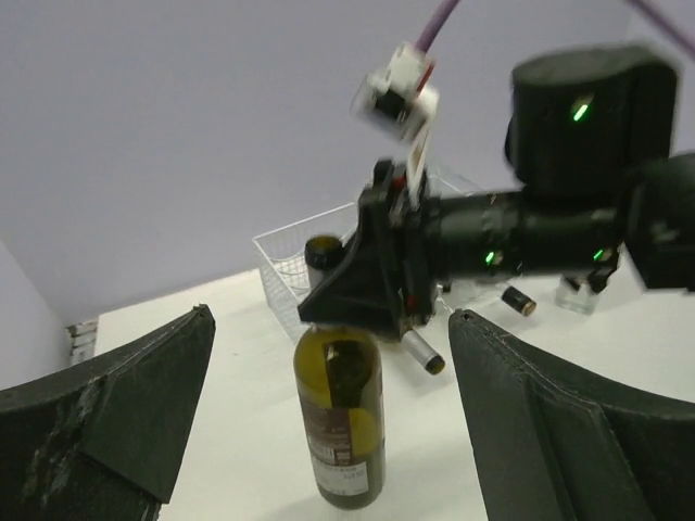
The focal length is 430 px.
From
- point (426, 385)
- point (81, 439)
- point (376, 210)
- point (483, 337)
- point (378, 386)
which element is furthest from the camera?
point (426, 385)

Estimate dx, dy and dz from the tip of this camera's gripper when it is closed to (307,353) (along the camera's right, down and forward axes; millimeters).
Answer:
(-27, 50, 187)

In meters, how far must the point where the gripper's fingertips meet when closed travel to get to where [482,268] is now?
0.139

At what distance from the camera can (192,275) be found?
82.1 cm

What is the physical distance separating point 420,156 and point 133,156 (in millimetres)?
576

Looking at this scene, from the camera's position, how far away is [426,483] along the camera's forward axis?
0.511 meters

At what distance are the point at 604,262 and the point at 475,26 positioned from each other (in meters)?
0.663

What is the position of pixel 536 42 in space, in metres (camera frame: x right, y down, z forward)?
(0.359, -0.428, 0.809)

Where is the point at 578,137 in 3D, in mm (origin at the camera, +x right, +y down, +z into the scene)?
(112, -63, 207)

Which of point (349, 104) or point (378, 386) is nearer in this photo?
point (378, 386)

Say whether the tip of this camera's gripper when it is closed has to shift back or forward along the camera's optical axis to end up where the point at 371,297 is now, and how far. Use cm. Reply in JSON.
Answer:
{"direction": "forward", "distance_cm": 13.2}

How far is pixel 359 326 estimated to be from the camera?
0.988ft

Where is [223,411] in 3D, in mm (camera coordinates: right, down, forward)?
(-183, 210, 608)

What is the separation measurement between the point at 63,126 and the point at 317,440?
57.2 centimetres

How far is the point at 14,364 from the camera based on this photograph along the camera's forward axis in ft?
1.954

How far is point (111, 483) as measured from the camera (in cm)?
8.6

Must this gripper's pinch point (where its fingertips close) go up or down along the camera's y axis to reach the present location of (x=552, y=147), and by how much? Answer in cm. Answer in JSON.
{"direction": "up", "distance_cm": 7.8}

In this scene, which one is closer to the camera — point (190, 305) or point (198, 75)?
point (198, 75)

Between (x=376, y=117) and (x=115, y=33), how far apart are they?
20.64 inches

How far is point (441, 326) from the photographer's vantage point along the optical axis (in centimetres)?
70.7

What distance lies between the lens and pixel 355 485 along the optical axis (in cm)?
40.0

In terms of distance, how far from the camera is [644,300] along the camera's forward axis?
0.719m

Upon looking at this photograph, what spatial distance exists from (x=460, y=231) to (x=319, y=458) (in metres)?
0.256

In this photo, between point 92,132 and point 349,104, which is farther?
point 349,104

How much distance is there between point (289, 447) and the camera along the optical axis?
1.836ft

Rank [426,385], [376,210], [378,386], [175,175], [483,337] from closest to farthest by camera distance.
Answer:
[483,337], [376,210], [378,386], [426,385], [175,175]

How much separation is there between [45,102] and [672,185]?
2.353 feet
